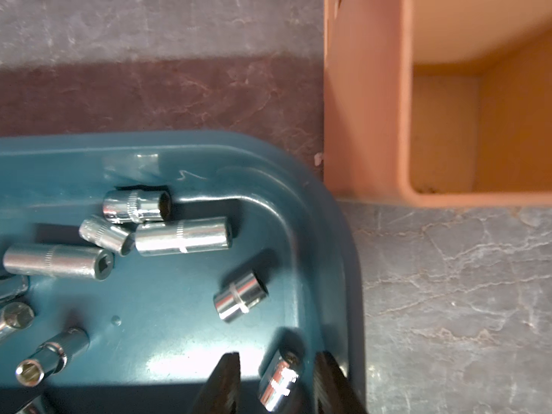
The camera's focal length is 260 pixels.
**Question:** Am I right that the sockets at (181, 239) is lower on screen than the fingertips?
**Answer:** No.

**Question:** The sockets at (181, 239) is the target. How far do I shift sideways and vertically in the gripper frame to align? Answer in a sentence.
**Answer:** In the gripper frame, pointing the fingers straight at the sockets at (181, 239) calls for a shift of 4.8 cm left and 2.2 cm up.

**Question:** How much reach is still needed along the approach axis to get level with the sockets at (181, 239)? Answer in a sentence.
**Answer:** The forward distance from the fingertips along the gripper's pointing direction to the sockets at (181, 239) is 5.1 cm.

